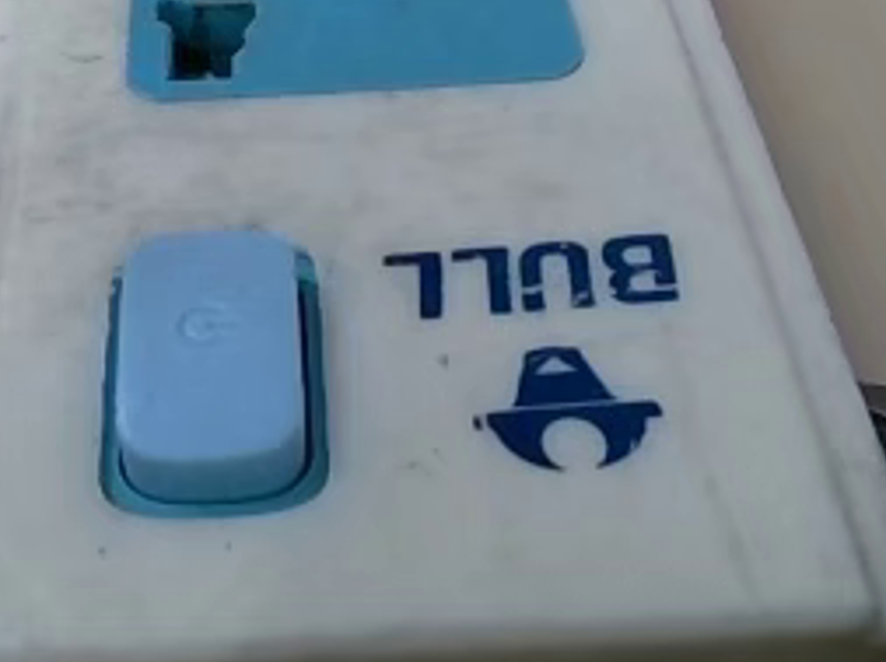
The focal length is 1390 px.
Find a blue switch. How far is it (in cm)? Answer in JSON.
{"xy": [204, 383], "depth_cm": 7.5}
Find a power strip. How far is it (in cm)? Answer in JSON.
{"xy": [407, 499], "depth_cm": 7.3}
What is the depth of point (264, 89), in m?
0.096
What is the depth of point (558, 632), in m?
0.068
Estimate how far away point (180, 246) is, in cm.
8.2
